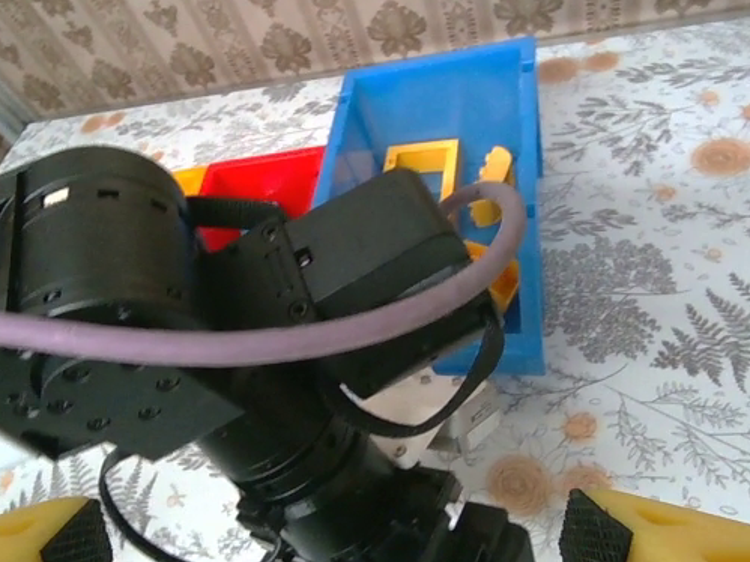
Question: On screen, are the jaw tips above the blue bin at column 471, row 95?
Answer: No

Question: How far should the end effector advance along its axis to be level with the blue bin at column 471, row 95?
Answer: Approximately 43.1 cm

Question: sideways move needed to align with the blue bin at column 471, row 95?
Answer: 11.9 cm right

